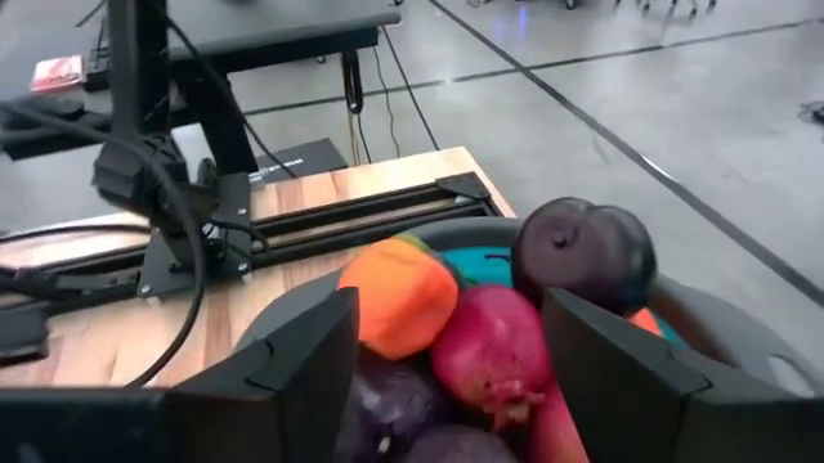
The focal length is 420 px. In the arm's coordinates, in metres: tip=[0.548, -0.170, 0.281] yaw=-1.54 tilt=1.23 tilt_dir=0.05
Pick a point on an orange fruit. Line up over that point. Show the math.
Orange fruit: at (399, 309)
Going straight down, the gripper lands at: (451, 387)
Gap right in the picture ~ -0.016 m
Gap up in the picture ~ 0.013 m
Picture right, in the arm's axes = (cos(yaw), sin(yaw)) = (cos(-1.54), sin(-1.54)) = (0.031, -1.000)
Picture up, in the arm's axes = (-sin(yaw), cos(yaw)) = (1.000, 0.031)
Move = gap right * picture right + gap up * picture up = -0.016 * (0.031, -1.000) + 0.013 * (1.000, 0.031) = (0.013, 0.016) m
Goal = tip + move = (0.548, -0.170) + (0.013, 0.016) = (0.561, -0.154) m
Length of the move = sqrt(0.013**2 + 0.016**2) = 0.021 m
Lined up before moving (within 0.02 m)? 0.021 >= 0.02, so no
